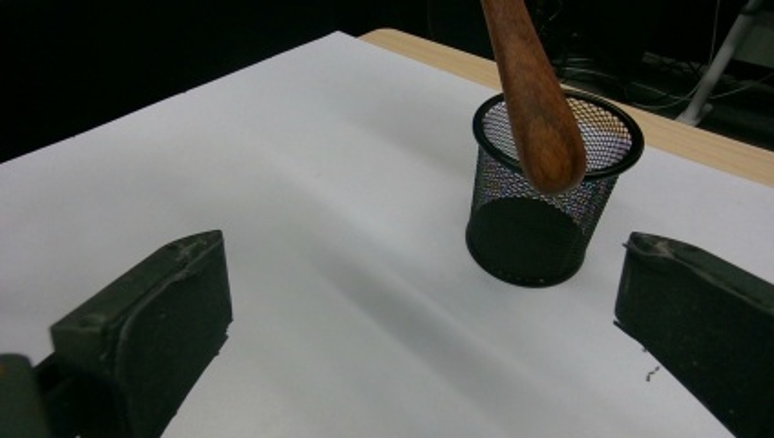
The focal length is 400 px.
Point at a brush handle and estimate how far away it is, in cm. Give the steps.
Location: (544, 125)
Edges: (507, 100), (560, 86)
Apparent size = √((560 - 507)² + (100 - 86)²) = 55 px
Physical size ≈ 2.2 cm
Depth = focal length · physical size / apparent size = 400 · 2.2 / 55 = 16.0 cm
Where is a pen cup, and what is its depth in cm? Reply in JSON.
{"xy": [530, 229], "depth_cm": 23.1}
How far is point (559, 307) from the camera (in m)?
0.249
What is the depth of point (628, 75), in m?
1.562
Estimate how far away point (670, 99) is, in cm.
155.8
